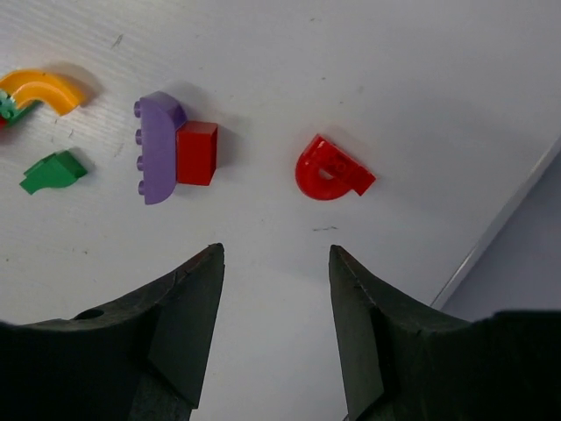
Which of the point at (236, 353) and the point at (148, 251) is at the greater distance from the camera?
the point at (236, 353)
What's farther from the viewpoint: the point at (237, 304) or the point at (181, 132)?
the point at (237, 304)
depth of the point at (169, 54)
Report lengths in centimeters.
~20.2 centimeters
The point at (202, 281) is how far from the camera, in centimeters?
~11.3 centimeters
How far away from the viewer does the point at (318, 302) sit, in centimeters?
~29.0 centimeters
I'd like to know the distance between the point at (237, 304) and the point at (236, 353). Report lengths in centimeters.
~5.6 centimeters
